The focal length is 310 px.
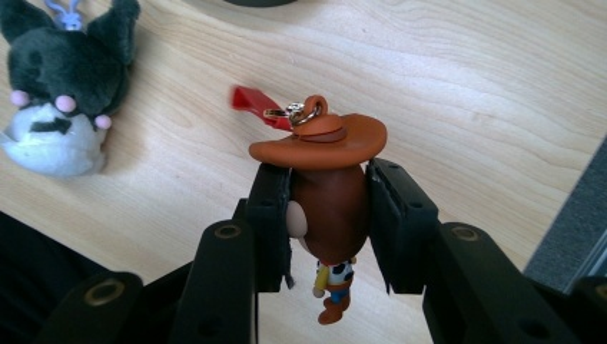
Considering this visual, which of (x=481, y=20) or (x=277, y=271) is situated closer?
(x=277, y=271)

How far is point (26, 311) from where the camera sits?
276 millimetres

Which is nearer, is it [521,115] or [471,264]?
[471,264]

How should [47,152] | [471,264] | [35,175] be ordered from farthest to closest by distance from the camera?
[35,175]
[47,152]
[471,264]

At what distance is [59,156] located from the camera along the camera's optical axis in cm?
20.0

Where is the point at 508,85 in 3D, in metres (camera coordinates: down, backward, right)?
(-0.064, -0.227, 0.152)

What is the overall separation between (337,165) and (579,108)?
9.55 inches

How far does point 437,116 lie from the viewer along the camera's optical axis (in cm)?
23.1

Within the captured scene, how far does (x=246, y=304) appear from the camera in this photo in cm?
5.2

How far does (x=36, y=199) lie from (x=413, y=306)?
31.2 cm

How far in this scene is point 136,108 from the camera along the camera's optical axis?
24.1cm

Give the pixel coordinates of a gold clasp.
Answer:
(295, 111)

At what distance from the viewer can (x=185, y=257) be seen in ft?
0.812

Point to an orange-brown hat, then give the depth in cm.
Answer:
(344, 148), 8.8 cm

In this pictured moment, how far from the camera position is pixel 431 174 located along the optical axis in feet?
0.769

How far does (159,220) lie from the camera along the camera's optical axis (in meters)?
0.246

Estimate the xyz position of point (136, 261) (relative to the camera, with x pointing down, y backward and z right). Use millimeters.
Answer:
(72, -249, -134)

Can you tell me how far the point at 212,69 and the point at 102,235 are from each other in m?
0.160

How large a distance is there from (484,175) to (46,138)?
0.302 metres
